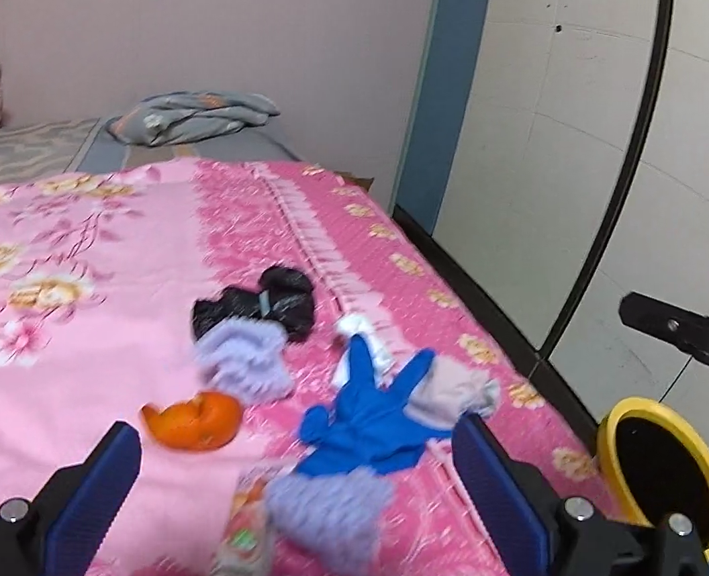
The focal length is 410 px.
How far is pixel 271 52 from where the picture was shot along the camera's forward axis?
1.466 meters

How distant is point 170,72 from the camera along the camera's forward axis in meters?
1.370

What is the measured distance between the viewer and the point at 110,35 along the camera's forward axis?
3.900ft

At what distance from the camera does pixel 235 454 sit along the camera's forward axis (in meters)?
0.258

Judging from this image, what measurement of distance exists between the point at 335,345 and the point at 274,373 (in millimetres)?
96

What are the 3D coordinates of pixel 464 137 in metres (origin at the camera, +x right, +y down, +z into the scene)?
(0.435, -0.578, 1.483)

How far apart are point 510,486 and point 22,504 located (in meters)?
0.102

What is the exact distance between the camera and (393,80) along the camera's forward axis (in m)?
1.693

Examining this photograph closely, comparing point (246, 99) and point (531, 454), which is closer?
point (531, 454)

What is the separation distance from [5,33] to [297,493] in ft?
6.348

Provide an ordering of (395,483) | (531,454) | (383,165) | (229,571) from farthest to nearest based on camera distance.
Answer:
(383,165) > (531,454) > (395,483) > (229,571)

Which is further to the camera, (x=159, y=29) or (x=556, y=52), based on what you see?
(x=159, y=29)

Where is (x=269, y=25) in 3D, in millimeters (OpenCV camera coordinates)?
(-301, -1067, 1400)

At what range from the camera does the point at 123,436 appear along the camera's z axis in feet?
0.283

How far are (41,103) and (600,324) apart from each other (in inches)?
83.55

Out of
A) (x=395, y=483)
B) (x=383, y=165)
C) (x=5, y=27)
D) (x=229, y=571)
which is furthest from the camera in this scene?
(x=383, y=165)

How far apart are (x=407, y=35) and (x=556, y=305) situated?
1.302 meters

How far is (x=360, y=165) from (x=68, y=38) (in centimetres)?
142.2

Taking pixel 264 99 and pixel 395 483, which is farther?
pixel 264 99

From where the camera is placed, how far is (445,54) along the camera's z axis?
1521mm

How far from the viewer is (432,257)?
5.714 feet

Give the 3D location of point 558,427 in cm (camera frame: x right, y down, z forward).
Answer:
(21.1, 13.5, 36.3)

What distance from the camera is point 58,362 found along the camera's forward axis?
28.1cm
